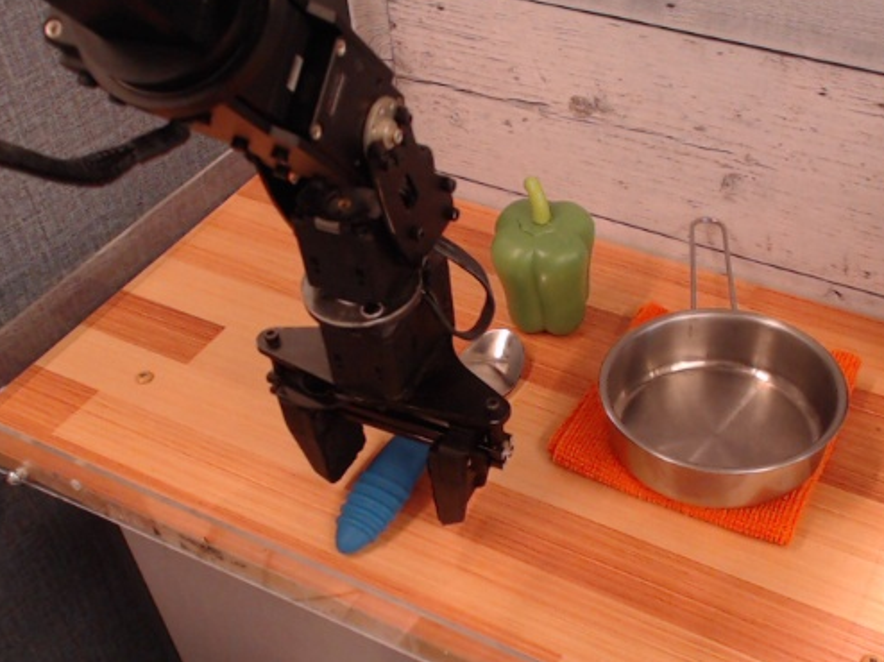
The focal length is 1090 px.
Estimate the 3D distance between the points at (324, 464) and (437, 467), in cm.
6.0
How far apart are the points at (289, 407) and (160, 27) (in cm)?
20.9
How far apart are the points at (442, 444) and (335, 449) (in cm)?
6.7
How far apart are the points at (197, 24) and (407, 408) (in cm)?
18.4
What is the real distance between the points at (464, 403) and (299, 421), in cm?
7.2
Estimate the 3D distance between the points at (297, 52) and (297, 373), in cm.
16.5
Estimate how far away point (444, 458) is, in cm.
39.2
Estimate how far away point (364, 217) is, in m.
0.331
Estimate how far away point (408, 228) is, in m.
0.334
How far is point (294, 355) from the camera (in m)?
0.403
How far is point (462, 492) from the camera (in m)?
0.405
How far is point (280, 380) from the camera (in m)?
0.419
